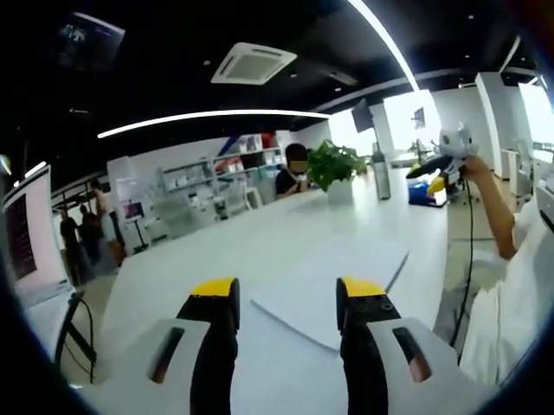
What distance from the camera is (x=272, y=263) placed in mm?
491

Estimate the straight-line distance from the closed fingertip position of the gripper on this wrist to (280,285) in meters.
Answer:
0.280

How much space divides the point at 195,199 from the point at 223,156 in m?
1.729

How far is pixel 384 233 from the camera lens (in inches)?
19.08

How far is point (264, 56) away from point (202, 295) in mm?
2666

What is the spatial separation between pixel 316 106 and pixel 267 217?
5.562 meters

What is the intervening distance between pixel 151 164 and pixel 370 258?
5.430 m

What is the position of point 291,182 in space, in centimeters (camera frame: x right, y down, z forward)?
(6.1, -20.7, 185.5)

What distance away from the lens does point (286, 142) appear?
6.707 m

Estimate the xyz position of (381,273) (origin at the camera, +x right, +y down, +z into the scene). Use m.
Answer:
(0.194, 0.142, 0.314)

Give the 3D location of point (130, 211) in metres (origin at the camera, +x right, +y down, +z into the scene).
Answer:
(-2.486, 0.131, 2.155)

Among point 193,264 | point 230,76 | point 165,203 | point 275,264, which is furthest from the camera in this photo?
point 230,76

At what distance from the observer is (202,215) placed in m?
2.587

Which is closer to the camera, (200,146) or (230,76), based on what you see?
(230,76)

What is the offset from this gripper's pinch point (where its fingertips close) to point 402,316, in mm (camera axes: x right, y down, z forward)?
(181, 122, 73)

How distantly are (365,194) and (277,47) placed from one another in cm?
220.1

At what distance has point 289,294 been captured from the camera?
1.094 feet

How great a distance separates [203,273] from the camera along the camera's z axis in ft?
1.620

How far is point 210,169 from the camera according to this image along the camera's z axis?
199.24 inches

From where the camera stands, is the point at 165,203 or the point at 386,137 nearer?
the point at 165,203

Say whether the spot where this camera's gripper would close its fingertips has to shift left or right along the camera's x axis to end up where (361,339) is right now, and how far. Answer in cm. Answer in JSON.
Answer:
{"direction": "right", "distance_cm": 3.4}

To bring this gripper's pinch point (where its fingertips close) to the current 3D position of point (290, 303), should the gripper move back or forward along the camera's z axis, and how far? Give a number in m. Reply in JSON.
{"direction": "forward", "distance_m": 0.181}

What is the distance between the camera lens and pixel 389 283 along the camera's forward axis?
279mm

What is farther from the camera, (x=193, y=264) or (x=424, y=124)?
(x=424, y=124)

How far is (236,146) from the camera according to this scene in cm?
570.4

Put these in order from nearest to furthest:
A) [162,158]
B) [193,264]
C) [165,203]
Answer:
[193,264] < [165,203] < [162,158]

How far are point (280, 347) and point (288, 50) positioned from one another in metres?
2.848
